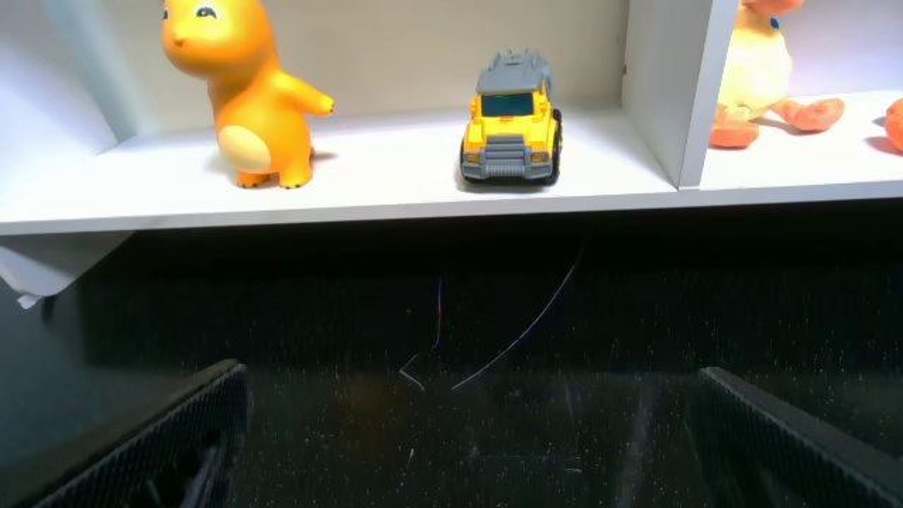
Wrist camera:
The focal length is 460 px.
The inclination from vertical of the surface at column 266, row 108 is 21 deg.
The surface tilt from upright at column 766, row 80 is 18 deg.
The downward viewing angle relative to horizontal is 35 deg.
